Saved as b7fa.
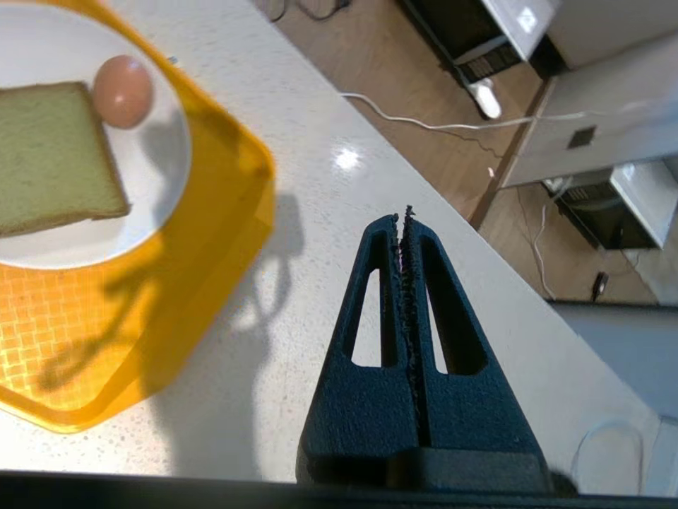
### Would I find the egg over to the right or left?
left

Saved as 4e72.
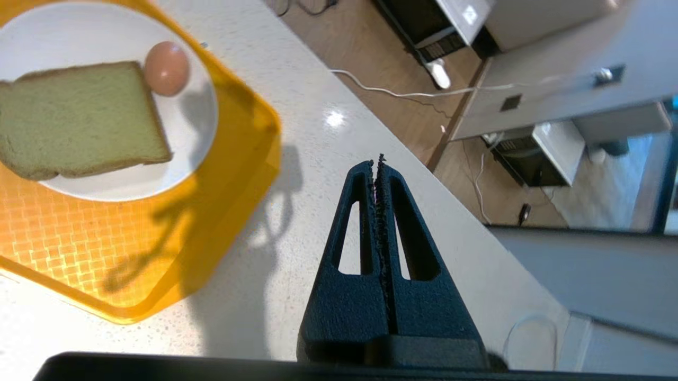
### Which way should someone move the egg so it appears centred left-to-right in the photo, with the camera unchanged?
right

